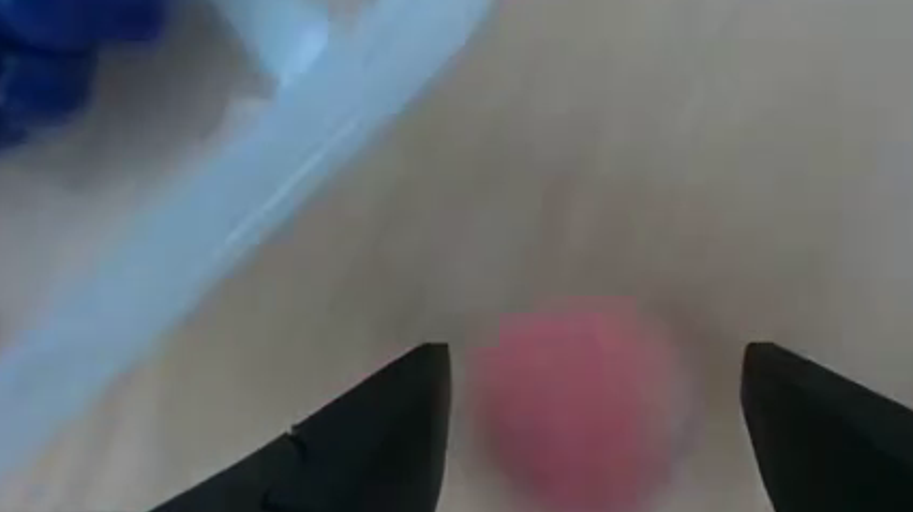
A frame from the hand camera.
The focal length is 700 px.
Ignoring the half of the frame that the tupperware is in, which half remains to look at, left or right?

right

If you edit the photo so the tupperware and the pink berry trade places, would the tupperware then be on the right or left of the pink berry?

right

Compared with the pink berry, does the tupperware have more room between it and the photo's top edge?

no

